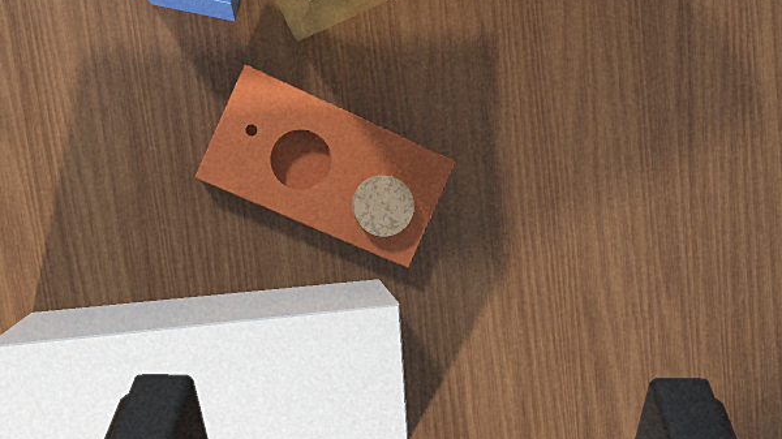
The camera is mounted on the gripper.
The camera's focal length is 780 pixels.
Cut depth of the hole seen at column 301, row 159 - 1.2 cm
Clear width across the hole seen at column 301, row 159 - 2.9 cm
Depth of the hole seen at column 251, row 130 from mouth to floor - 0.6 cm
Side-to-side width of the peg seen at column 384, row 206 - 2.9 cm
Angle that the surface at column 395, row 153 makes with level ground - 0°
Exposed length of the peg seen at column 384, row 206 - 0.9 cm
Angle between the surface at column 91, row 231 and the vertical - 90°
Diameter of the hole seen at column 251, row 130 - 0.6 cm
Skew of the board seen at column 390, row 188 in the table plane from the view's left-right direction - 24°
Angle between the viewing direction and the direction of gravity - 11°
